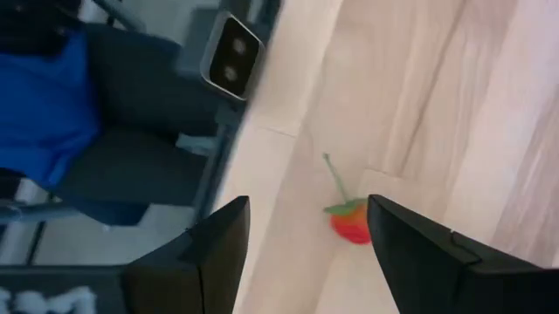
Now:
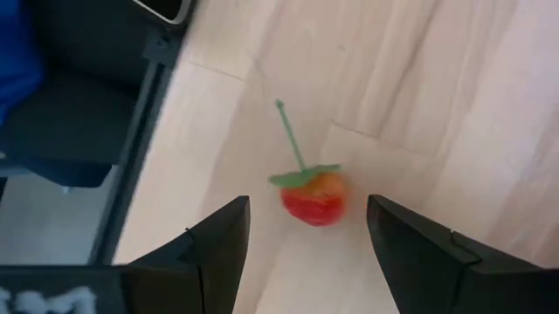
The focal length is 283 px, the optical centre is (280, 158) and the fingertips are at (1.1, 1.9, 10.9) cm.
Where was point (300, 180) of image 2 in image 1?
[345, 210]
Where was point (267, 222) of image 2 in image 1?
[320, 242]
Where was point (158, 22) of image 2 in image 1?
[228, 97]
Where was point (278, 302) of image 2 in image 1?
[331, 307]
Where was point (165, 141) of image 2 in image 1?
[233, 186]
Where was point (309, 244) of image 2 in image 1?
[354, 259]
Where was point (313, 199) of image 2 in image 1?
[354, 223]
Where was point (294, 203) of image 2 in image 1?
[341, 227]
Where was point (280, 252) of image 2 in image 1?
[331, 266]
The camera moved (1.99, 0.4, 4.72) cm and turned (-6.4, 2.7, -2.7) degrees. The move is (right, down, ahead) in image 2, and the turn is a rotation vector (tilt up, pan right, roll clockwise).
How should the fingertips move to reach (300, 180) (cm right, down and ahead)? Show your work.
Same point in image 1: (345, 210)
Lens distortion: small
With the camera's turn undone = (345, 210) rotated by (6.4, -2.7, 2.7) degrees = (329, 180)
Shift in x = 329 - 300 = 29 px
Pixels from centre = 329 - 280 = 49 px
Depth = (focal length * move right - pixels from centre * move ahead) / shift = (283 * 1.99 - 49 * 4.72) / 29 = (563.17 - 231.28) / 29 = 331.89 / 29 = 11.4 cm
Right of the camera = (x - centre x) * depth / focal length = (300 - 280) * 11.4 / 283 = 0.8 cm
Down from the camera = (y - centre y) * depth / focal length = (180 - 158) * 11.4 / 283 = 0.9 cm
From the fingertips = (right, down, depth) - fingertips = (0.8, 0.9, 11.4) - (1.1, 1.9, 10.9) = (-0.3, -1.0, 0.5) cm
Would closing now pinch that exact spot? maybe
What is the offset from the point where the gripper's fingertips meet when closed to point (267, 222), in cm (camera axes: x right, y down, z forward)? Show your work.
Same point in image 1: (320, 242)
Lens distortion: small
With the camera's turn undone = (320, 242) rotated by (6.4, -2.7, 2.7) degrees = (302, 210)
Shift in x = 302 - 267 = 35 px
Pixels from centre = 302 - 280 = 22 px
Depth = (focal length * move right - pixels from centre * move ahead) / shift = (283 * 1.99 - 22 * 4.72) / 35 = (563.17 - 103.84) / 35 = 459.33 / 35 = 13.1 cm
Right of the camera = (x - centre x) * depth / focal length = (267 - 280) * 13.1 / 283 = -0.6 cm
Down from the camera = (y - centre y) * depth / focal length = (222 - 158) * 13.1 / 283 = 3.0 cm
From the fingertips = (right, down, depth) - fingertips = (-0.6, 3.0, 13.1) - (1.1, 1.9, 10.9) = (-1.7, 1.1, 2.2) cm
Would closing now pinch that exact spot? no
